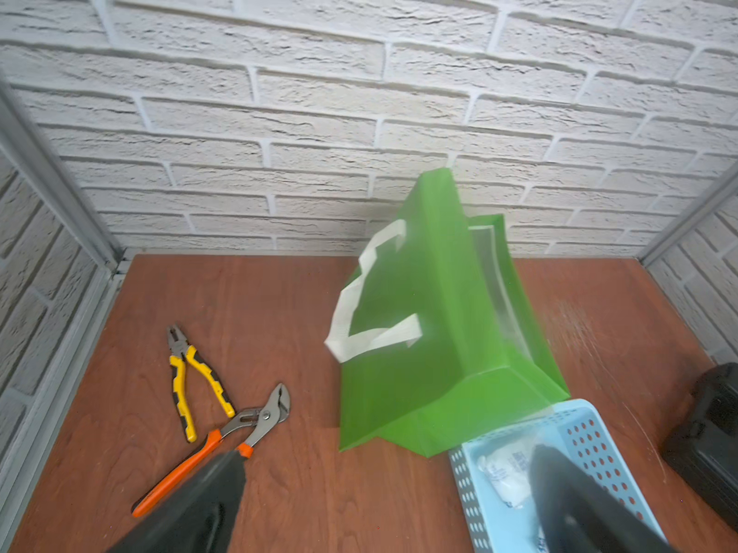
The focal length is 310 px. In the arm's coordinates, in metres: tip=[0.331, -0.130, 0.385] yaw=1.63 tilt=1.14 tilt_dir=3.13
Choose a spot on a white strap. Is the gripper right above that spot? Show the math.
White strap: at (345, 344)
Going straight down, the gripper lands at: (343, 526)
Error right in the image ≈ -0.016 m
Error up in the image ≈ 0.131 m
Image right, in the arm's axes = (cos(yaw), sin(yaw)) = (cos(1.63), sin(1.63)) = (-0.059, 0.998)
Image up, in the arm's axes = (-sin(yaw), cos(yaw)) = (-0.998, -0.059)
Move = error right * image right + error up * image up = -0.016 * (-0.059, 0.998) + 0.131 * (-0.998, -0.059) = (-0.130, -0.024) m
Target = tip + move = (0.331, -0.130) + (-0.130, -0.024) = (0.201, -0.154) m
Distance to move = sqrt((-0.130)^2 + (-0.024)^2) = 0.132 m
Lined up (within 0.02 m)? 0.132 >= 0.02, so no
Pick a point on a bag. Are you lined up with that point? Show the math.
Bag: at (437, 344)
Going straight down, the gripper lands at: (343, 526)
Error right in the image ≈ 0.059 m
Error up in the image ≈ 0.105 m
Image right, in the arm's axes = (cos(yaw), sin(yaw)) = (cos(1.63), sin(1.63)) = (-0.059, 0.998)
Image up, in the arm's axes = (-sin(yaw), cos(yaw)) = (-0.998, -0.059)
Move = error right * image right + error up * image up = 0.059 * (-0.059, 0.998) + 0.105 * (-0.998, -0.059) = (-0.108, 0.053) m
Target = tip + move = (0.331, -0.130) + (-0.108, 0.053) = (0.223, -0.077) m
Distance to move = sqrt((-0.108)^2 + 0.053^2) = 0.120 m
Lined up (within 0.02 m)? 0.120 >= 0.02, so no
